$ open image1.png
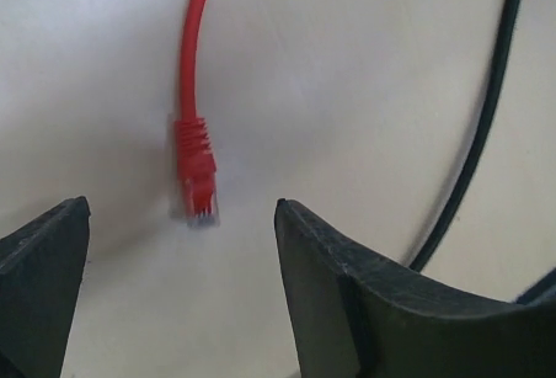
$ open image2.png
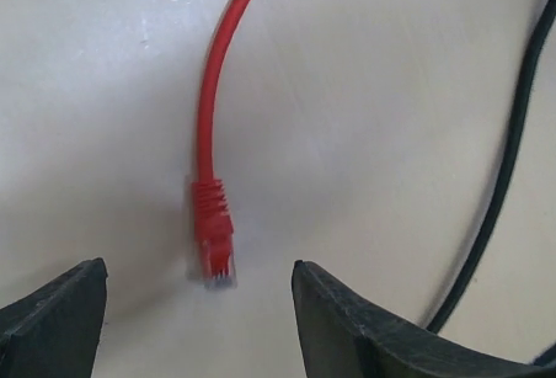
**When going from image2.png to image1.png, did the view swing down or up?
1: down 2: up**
1

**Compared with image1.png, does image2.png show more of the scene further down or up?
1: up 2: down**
1

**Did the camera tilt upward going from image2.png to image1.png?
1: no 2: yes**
1

